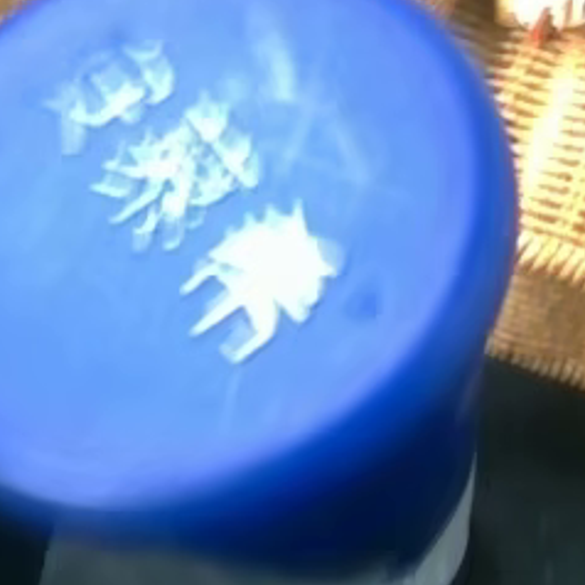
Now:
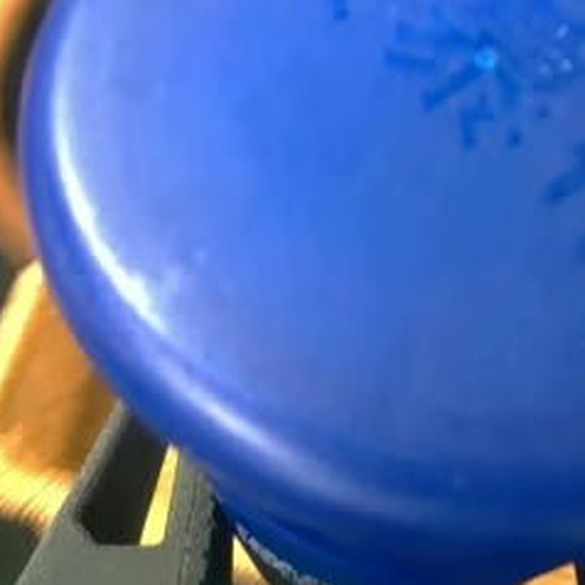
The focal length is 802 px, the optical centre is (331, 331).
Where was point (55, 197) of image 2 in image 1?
moved
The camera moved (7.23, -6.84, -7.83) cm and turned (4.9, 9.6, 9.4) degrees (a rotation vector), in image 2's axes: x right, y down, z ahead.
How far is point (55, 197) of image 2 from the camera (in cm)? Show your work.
In image 1: it moved, so can't triangulate
Depth ≈ 5.9 cm
